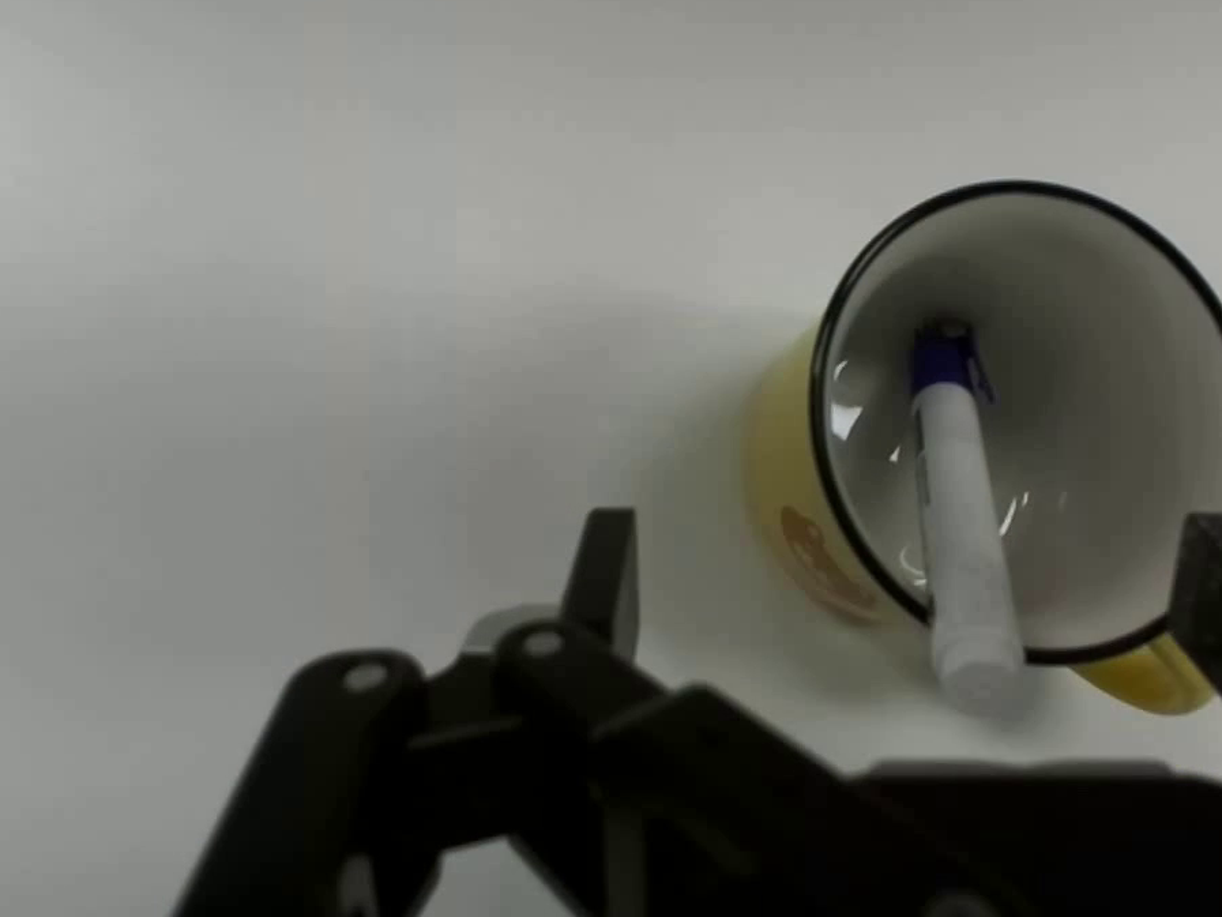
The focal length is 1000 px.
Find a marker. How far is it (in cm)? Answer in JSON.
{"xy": [974, 632], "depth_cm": 16.0}
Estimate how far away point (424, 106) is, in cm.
26.4
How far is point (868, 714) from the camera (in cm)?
26.2
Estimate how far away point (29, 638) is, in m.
0.228
